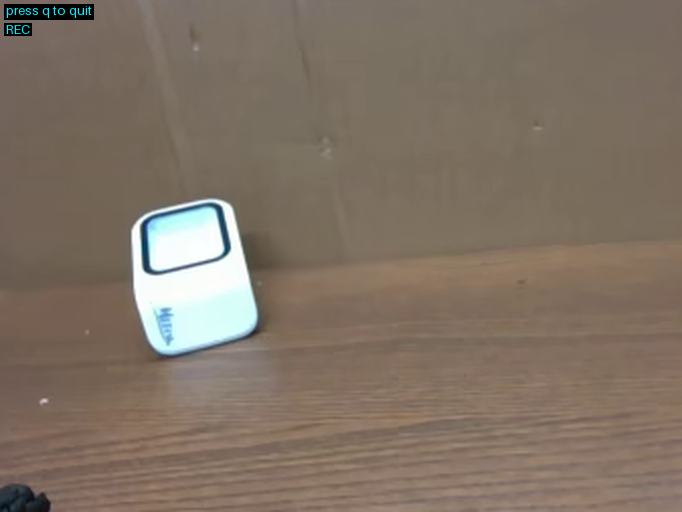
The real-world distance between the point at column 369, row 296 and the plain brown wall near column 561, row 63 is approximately 256 millimetres.
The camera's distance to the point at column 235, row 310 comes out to 536 millimetres.
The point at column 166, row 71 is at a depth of 625 millimetres.
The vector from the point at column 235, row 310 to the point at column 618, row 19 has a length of 387 millimetres.
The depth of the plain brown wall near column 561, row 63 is 541 millimetres.
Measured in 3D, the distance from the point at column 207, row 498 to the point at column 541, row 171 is 392 millimetres.
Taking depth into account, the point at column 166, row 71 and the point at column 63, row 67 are 105 millimetres apart.
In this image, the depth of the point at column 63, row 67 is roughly 648 millimetres.
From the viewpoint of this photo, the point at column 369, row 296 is 580 millimetres away.
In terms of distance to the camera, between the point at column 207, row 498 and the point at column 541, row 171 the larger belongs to the point at column 541, row 171.
